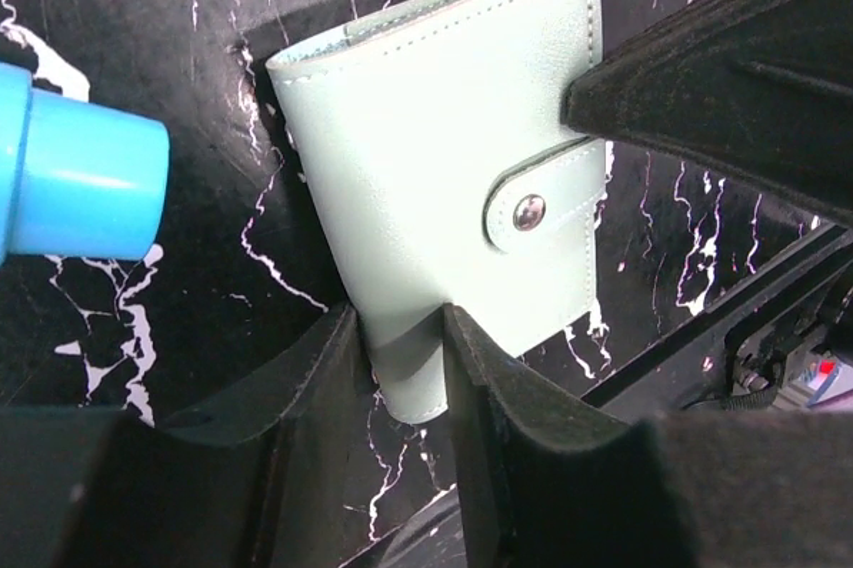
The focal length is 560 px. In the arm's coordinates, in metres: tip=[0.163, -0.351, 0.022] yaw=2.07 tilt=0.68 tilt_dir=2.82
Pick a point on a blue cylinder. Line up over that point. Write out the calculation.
Blue cylinder: pixel (62, 174)
Going straight down, the gripper lands at: (398, 318)
Offset right in the image: about -0.067 m
Offset up in the image: about 0.054 m
Image right, in the arm's axes = (cos(yaw), sin(yaw)) = (cos(2.07), sin(2.07)) = (-0.479, 0.878)
Image up, in the arm's axes = (-sin(yaw), cos(yaw)) = (-0.878, -0.479)
Move = offset right * image right + offset up * image up = -0.067 * (-0.479, 0.878) + 0.054 * (-0.878, -0.479) = (-0.015, -0.085) m
New position = tip + move = (0.163, -0.351) + (-0.015, -0.085) = (0.148, -0.436) m
Length of the move = sqrt((-0.015)^2 + (-0.085)^2) = 0.086 m
Already lined up (within 0.02 m)? 0.086 >= 0.02, so no
